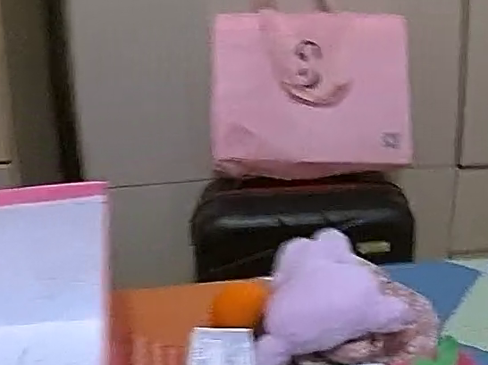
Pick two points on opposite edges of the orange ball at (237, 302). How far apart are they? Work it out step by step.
Physical size ≈ 3.9 cm
Edge pixels: (211, 301), (266, 304)
Apparent size = sqrt((266 - 211)^2 + (304 - 301)^2) = 55 px
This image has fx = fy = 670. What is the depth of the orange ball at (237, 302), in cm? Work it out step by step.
Depth = focal length * physical size / apparent size = 670 * 3.9 / 55 = 47.5 cm
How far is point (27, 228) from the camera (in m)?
0.435
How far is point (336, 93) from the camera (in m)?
1.020
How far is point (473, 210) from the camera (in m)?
1.297
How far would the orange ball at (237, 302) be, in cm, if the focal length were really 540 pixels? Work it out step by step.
Depth = focal length * physical size / apparent size = 540 * 3.9 / 55 = 38.3 cm
